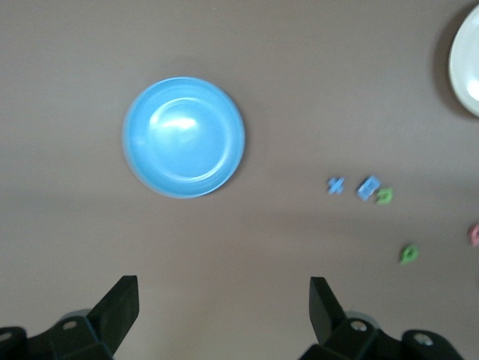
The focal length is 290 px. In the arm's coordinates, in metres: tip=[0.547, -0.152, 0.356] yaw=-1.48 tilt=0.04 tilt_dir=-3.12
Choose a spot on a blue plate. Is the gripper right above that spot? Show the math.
Blue plate: pixel (183, 130)
Spot straight below the gripper: (237, 191)
Offset right in the picture ≈ -0.090 m
Offset up in the picture ≈ 0.109 m
Picture right, in the arm's axes = (cos(yaw), sin(yaw)) = (cos(-1.48), sin(-1.48)) = (0.091, -0.996)
Picture up, in the arm's axes = (-sin(yaw), cos(yaw)) = (0.996, 0.091)
Move = offset right * picture right + offset up * picture up = -0.090 * (0.091, -0.996) + 0.109 * (0.996, 0.091) = (0.100, 0.100) m
New position = tip + move = (0.547, -0.152) + (0.100, 0.100) = (0.647, -0.052) m
Length of the move = sqrt(0.100^2 + 0.100^2) = 0.141 m
Lined up (within 0.02 m)? 0.141 >= 0.02, so no
